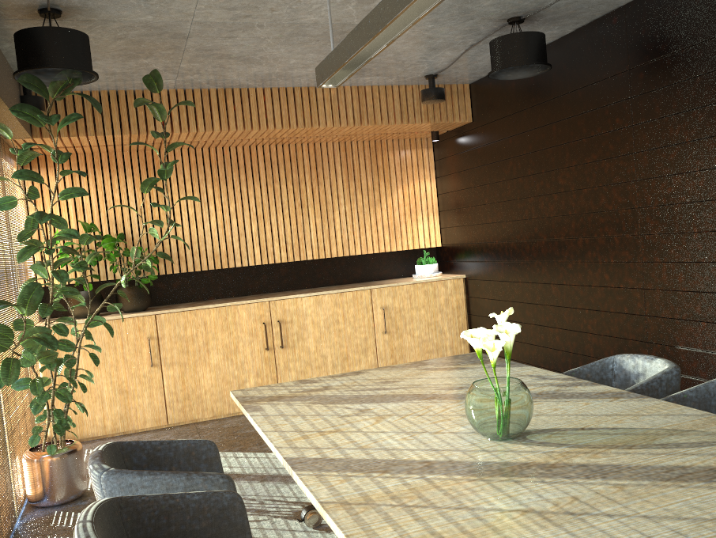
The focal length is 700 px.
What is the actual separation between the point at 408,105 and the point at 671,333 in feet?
12.7

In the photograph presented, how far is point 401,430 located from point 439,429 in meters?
0.18

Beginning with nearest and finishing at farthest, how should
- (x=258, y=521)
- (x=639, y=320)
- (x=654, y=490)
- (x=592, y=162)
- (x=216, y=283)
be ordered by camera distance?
(x=654, y=490) → (x=258, y=521) → (x=639, y=320) → (x=592, y=162) → (x=216, y=283)

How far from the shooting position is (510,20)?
568cm

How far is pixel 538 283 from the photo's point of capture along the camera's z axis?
713 centimetres

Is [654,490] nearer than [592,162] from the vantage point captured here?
Yes

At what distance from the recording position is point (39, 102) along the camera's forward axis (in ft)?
20.5

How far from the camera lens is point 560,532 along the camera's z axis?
202 cm

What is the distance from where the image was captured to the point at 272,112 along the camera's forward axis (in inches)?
291

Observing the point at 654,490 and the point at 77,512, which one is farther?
the point at 77,512

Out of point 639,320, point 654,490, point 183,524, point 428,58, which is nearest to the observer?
point 654,490

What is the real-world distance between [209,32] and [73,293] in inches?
86.6

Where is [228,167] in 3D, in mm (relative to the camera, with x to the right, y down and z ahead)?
(-1531, -1203, 8379)

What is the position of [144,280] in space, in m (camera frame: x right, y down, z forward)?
(-2.35, 0.13, 7.77)

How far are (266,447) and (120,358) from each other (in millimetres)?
2048

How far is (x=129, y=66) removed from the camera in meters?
6.10

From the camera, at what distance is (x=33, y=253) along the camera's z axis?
491 centimetres

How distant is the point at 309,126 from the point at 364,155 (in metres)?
1.55

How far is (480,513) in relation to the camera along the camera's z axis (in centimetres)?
222

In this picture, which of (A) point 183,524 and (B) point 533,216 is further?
(B) point 533,216

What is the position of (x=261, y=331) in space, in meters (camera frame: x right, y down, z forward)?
(-1.09, 0.71, 7.91)

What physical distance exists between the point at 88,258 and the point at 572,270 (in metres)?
4.37

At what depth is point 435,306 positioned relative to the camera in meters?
8.58
